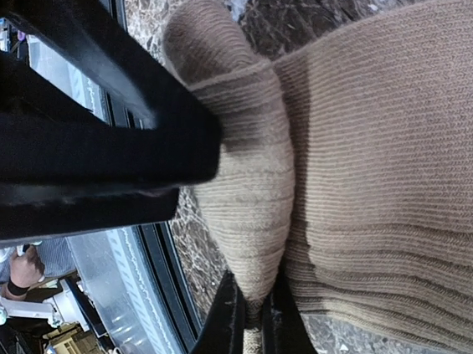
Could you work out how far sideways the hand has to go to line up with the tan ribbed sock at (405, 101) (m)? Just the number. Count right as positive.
+0.028
